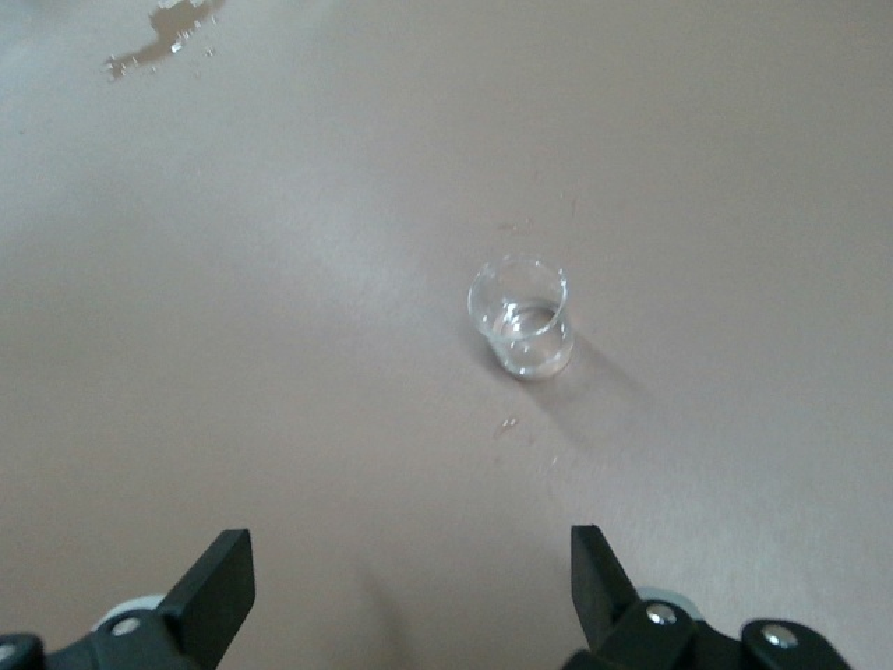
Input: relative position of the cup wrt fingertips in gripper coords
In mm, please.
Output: 54 mm right, 68 mm up, 168 mm forward
